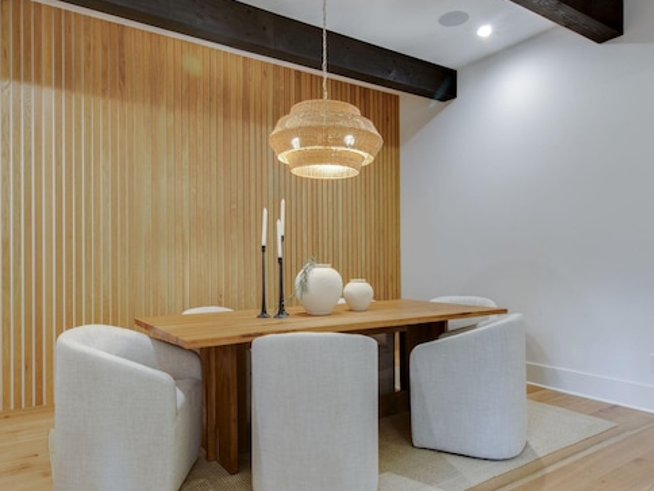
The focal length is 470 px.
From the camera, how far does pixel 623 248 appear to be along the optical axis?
11.0 feet

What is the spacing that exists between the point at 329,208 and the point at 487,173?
1.54m

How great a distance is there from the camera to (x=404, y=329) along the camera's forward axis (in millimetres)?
3056

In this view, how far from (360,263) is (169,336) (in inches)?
122

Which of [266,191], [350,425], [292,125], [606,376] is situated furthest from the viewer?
[266,191]

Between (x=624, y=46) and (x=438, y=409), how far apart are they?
289 cm

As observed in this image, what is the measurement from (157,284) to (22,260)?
91 centimetres

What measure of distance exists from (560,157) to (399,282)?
2128 mm

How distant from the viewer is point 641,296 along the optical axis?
3247mm

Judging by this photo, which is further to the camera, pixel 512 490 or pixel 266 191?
pixel 266 191

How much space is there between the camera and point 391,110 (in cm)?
525

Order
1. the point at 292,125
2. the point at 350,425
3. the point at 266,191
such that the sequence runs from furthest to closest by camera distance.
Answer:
the point at 266,191 → the point at 292,125 → the point at 350,425

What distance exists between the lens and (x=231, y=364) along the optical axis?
2335mm

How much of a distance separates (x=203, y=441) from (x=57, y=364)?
0.96 m

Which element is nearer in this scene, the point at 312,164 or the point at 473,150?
the point at 312,164

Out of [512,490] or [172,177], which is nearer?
[512,490]

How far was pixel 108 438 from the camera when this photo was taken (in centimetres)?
184

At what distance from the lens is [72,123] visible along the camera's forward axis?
342 centimetres

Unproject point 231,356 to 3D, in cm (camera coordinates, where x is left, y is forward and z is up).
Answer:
(47, 233, -55)

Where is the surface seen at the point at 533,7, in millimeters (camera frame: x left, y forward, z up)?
(-1317, 3052, 1518)

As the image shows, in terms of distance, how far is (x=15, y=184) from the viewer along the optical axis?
126 inches

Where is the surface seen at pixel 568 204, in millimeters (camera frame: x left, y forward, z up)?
(-1887, 3691, 315)

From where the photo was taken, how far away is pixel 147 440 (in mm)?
1868
